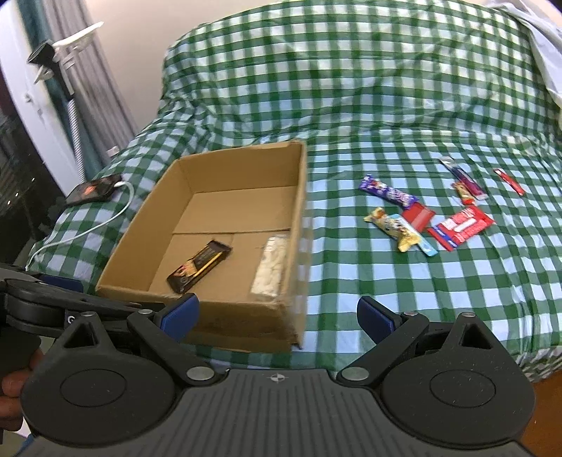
The dark chocolate bar at pixel <199, 266> and the point at <257, 219>: distance? 14.5cm
camera to the red pack at pixel <462, 227> distance pls 39.3cm
Which is nearer in depth, the point at <254, 52> or the yellow bar at pixel <393, 227>? The yellow bar at pixel <393, 227>
the dark chocolate bar at pixel <199, 266> or the point at <459, 113> nearer to camera The dark chocolate bar at pixel <199, 266>
Find the depth of the purple bar at pixel <388, 192>. 48.3cm
How far does the yellow bar at pixel <393, 227> sit from the purple bar at pixel <388, 192>? 10.2cm
Does the point at <234, 449> appear closer to the camera than the phone at pixel <93, 190> in this picture? Yes or no? Yes
